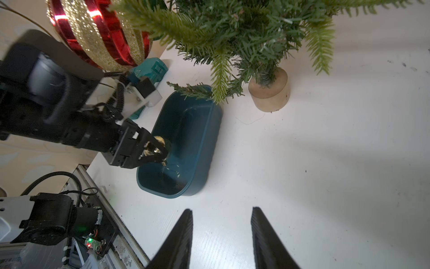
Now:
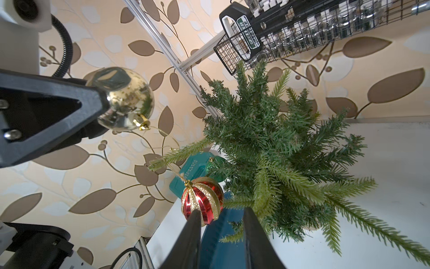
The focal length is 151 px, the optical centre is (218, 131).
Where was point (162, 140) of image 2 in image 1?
hidden
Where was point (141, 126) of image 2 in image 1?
moved
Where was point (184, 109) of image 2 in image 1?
out of view
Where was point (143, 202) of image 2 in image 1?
hidden
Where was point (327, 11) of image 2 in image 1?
out of view
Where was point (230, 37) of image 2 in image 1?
out of view
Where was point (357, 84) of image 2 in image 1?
out of view
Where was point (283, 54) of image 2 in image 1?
out of view
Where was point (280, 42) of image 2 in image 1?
out of view
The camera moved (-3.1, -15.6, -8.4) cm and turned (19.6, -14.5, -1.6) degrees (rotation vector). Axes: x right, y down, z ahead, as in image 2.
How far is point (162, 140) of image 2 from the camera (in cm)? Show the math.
Same point in image 1: hidden, so can't triangulate
Estimated depth: about 79.9 cm
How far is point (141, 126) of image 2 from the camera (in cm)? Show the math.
Same point in image 1: it moved, so can't triangulate
Estimated depth: about 13.7 cm
